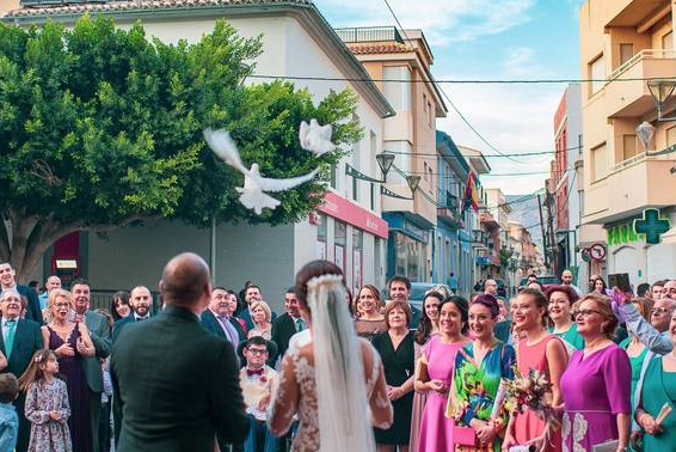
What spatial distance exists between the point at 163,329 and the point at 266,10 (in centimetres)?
2266

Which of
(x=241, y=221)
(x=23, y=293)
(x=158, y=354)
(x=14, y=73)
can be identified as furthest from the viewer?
(x=241, y=221)

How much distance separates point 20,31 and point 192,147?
4.33 meters

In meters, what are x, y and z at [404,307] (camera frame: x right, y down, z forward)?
(0.63, 0.78, 9.23)

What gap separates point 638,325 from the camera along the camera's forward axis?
9080mm

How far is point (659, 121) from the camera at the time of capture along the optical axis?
27.1 metres

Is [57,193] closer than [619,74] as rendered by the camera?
Yes

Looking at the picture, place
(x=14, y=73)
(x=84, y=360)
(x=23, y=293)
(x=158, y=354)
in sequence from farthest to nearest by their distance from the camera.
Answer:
(x=14, y=73) > (x=23, y=293) > (x=84, y=360) > (x=158, y=354)

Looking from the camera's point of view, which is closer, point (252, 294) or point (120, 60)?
point (252, 294)

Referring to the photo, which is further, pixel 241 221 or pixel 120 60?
pixel 241 221

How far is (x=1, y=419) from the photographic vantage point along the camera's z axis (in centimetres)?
779

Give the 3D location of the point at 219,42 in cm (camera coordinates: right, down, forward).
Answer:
(-263, -406, 2104)

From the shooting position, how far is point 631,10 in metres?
30.8

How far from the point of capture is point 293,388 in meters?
4.79

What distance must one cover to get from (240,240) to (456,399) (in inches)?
793

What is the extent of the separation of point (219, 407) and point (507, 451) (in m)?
2.78

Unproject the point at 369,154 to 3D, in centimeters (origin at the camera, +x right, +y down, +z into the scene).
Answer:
(124, -281, 3768)

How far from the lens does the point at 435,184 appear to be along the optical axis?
5138cm

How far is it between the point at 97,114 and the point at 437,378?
13.8m

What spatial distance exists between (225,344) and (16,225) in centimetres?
1827

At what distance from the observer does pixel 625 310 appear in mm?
10820

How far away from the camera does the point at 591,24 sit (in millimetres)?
34618

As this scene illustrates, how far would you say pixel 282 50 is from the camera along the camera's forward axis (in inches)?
1023
